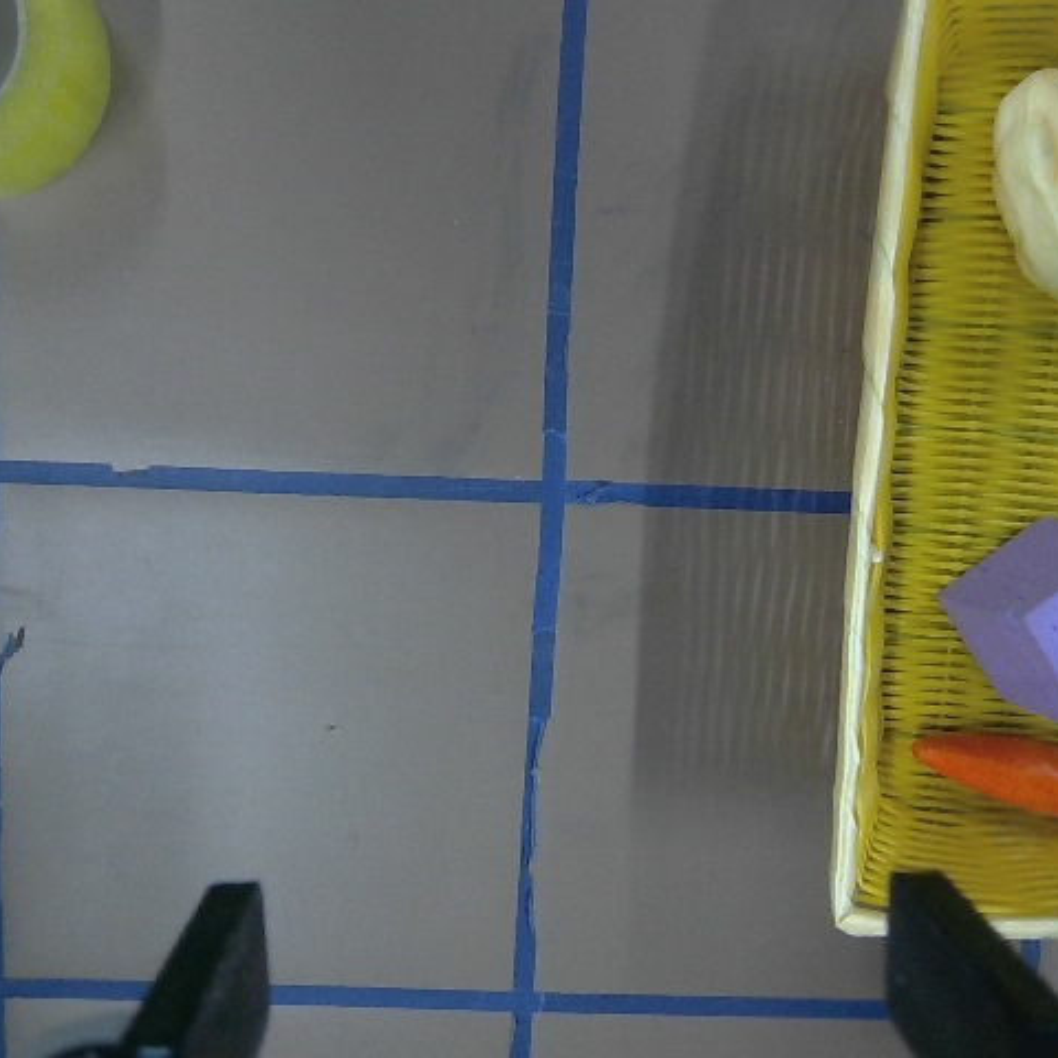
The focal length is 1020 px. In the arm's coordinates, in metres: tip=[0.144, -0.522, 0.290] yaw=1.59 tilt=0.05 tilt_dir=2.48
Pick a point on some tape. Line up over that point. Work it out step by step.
Tape: pixel (27, 137)
Going straight down, the gripper lands at: (506, 620)
Offset right in the image ~ -0.178 m
Offset up in the image ~ 0.195 m
Image right, in the arm's axes = (cos(yaw), sin(yaw)) = (cos(1.59), sin(1.59)) = (-0.019, 1.000)
Image up, in the arm's axes = (-sin(yaw), cos(yaw)) = (-1.000, -0.019)
Move = offset right * image right + offset up * image up = -0.178 * (-0.019, 1.000) + 0.195 * (-1.000, -0.019) = (-0.192, -0.182) m
Target = tip + move = (0.144, -0.522) + (-0.192, -0.182) = (-0.048, -0.704) m
Distance to move = sqrt((-0.192)**2 + (-0.182)**2) = 0.265 m
Lined up to begin with (within 0.02 m)? 0.265 >= 0.02, so no
